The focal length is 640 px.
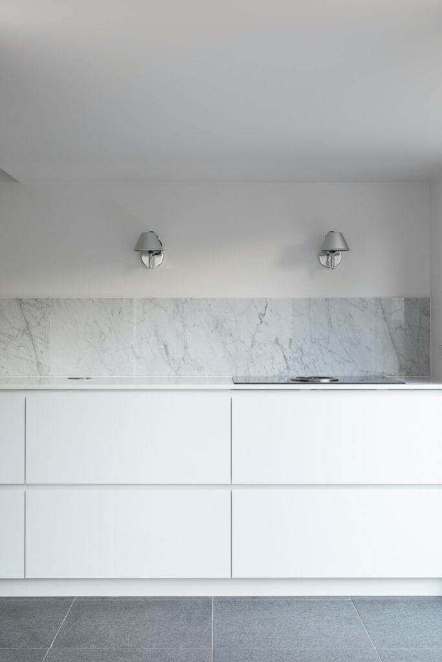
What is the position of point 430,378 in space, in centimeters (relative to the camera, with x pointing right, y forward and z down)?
(127, 387, 29)

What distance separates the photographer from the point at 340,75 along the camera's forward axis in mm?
2383

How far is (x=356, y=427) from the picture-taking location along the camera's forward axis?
3.19m

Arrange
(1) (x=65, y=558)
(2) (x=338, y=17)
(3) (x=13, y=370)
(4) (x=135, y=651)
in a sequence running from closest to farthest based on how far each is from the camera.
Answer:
(2) (x=338, y=17)
(4) (x=135, y=651)
(1) (x=65, y=558)
(3) (x=13, y=370)

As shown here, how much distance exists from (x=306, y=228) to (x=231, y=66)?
5.78 feet

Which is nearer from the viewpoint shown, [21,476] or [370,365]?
[21,476]

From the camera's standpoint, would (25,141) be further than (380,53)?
Yes

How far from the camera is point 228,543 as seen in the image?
10.4ft

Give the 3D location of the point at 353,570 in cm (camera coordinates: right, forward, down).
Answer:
(65, 316, 119)

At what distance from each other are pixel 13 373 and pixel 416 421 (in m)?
2.35

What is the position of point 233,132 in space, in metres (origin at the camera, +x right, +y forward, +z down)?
(0.06, 3.01, -0.94)

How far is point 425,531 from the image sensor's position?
3158 millimetres

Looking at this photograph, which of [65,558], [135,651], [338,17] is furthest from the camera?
[65,558]

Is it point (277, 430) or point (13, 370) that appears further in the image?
point (13, 370)

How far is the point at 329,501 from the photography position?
125 inches

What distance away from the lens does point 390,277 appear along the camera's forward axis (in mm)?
3945

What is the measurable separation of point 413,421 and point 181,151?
1822mm

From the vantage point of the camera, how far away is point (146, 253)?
390cm

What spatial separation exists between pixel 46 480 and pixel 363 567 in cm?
163

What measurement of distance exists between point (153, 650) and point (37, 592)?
0.86 meters

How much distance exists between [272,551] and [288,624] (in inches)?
14.3

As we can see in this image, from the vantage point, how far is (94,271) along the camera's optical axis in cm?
392

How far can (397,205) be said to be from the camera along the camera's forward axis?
13.0ft
